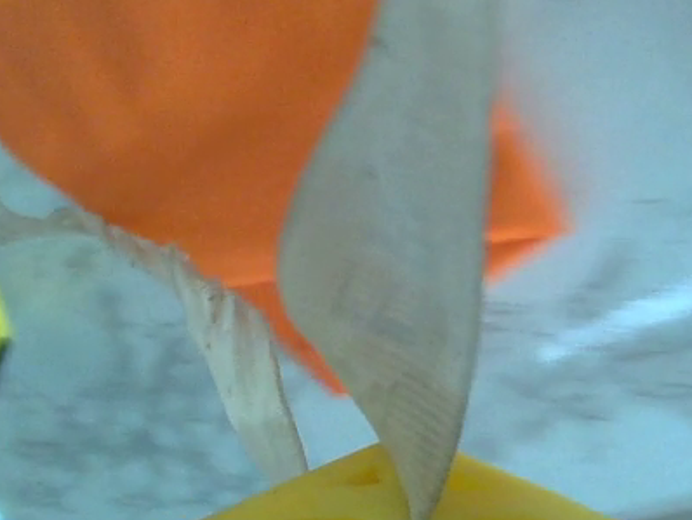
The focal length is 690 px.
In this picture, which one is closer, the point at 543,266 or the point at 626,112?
the point at 626,112

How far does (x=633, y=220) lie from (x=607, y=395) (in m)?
0.070

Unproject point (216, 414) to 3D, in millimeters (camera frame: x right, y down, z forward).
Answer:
(-66, 80, 368)

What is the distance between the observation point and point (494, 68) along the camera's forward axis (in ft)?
0.690

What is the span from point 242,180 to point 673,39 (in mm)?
152

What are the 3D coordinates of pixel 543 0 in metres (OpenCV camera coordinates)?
(0.059, -0.077, 0.195)

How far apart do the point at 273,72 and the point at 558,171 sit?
100mm

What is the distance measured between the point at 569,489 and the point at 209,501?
8.69 inches

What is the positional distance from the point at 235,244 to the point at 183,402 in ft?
0.481

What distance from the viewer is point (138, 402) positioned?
15.77 inches

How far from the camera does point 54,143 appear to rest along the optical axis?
0.299 m

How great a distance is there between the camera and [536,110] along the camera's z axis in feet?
0.691

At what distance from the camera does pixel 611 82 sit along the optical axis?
0.640 feet

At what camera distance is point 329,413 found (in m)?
0.323

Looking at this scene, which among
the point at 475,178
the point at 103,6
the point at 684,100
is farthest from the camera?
the point at 103,6

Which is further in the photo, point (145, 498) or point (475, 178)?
point (145, 498)

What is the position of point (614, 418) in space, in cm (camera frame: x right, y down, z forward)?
(9.8, 5.8, 24.6)

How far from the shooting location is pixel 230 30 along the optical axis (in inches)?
8.97

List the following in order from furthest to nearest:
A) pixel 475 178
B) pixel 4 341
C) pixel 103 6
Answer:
pixel 4 341
pixel 103 6
pixel 475 178

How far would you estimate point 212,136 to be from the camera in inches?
10.00

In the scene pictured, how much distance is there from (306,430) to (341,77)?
183 mm

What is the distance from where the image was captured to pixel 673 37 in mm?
181

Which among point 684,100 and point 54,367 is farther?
point 54,367
